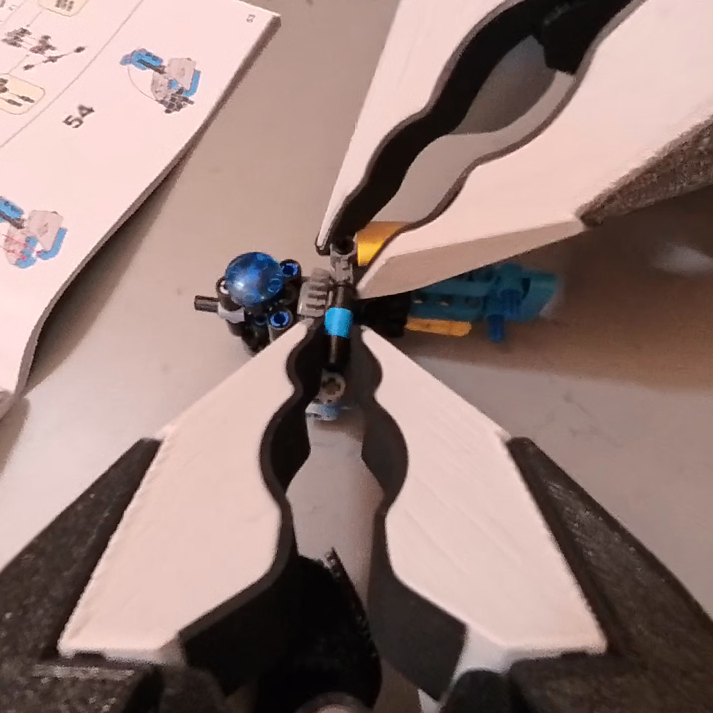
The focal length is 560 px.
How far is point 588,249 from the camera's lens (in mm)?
199

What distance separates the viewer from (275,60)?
231 mm

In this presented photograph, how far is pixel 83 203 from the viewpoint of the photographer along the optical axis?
0.195 metres

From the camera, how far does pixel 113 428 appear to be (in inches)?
6.97

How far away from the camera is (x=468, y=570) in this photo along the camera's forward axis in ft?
0.234

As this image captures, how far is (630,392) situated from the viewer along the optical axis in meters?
0.181

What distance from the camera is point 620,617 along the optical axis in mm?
66

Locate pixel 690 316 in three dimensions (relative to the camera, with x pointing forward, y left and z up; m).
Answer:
(0.190, -0.111, 0.012)

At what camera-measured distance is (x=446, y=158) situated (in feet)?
0.699

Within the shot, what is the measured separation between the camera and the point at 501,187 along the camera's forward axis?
0.404 feet

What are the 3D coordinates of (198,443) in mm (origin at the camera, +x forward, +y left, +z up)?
(91, 26, -15)
